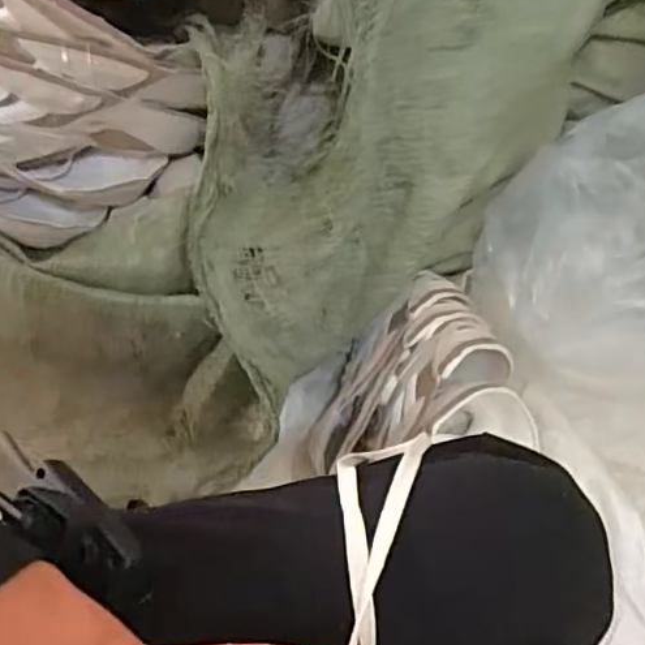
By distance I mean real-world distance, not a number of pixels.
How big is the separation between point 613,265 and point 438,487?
44.5cm

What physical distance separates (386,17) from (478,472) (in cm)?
37.6

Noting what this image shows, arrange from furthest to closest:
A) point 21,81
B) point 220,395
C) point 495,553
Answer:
point 220,395
point 21,81
point 495,553

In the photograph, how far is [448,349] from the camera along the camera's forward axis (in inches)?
26.05

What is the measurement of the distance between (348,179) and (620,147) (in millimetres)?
407

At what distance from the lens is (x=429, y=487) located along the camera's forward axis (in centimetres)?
34.5

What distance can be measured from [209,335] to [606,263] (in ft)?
1.29

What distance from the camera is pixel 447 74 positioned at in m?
0.60

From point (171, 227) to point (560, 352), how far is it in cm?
37.3

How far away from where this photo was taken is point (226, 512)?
0.33 metres

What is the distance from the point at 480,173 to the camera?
0.63m

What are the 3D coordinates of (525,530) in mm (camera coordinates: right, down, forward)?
(100, 102, 347)

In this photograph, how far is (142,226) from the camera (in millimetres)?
584

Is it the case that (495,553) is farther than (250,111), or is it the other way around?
(250,111)

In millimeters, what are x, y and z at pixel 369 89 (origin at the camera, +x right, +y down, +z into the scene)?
(40, -186, 578)

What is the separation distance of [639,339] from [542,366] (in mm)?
107

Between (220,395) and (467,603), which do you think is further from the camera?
(220,395)

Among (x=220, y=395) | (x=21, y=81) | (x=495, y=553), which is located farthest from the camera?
(x=220, y=395)

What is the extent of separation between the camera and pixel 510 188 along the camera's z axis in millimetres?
762

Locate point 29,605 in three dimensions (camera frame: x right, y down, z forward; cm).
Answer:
(-9.6, 9.4, 25.8)

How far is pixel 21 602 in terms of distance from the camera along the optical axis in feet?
0.85

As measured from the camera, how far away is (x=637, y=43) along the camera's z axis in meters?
0.92

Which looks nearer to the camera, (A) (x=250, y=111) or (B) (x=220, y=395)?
(A) (x=250, y=111)
